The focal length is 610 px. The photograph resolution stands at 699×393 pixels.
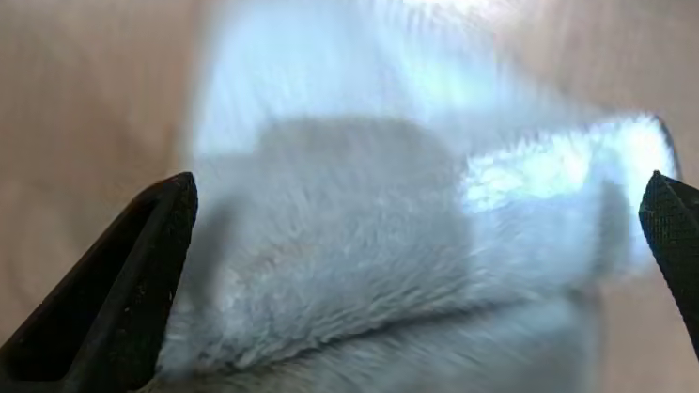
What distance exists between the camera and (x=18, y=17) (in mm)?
346

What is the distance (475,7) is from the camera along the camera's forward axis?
345 mm

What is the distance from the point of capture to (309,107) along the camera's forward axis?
1.141 feet

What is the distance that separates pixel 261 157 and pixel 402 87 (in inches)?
3.53

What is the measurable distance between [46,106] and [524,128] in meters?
0.276

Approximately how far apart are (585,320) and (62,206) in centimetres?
32.6

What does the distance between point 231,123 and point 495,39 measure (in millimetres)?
159

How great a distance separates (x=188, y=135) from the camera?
35.5 cm

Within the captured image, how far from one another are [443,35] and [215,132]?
0.466ft

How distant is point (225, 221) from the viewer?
13.41 inches

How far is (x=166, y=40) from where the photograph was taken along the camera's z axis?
347mm

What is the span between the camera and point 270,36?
34.7cm

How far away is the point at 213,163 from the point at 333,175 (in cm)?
6.9

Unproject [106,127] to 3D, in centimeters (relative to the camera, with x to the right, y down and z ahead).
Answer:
(-14.0, -4.0, 35.5)

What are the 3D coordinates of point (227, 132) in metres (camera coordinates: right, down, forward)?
(-0.070, -0.037, 0.352)

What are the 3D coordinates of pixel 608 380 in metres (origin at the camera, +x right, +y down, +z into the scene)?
(0.166, 0.118, 0.380)

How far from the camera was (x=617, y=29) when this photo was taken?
34.6 cm

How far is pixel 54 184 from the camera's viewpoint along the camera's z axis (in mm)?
360
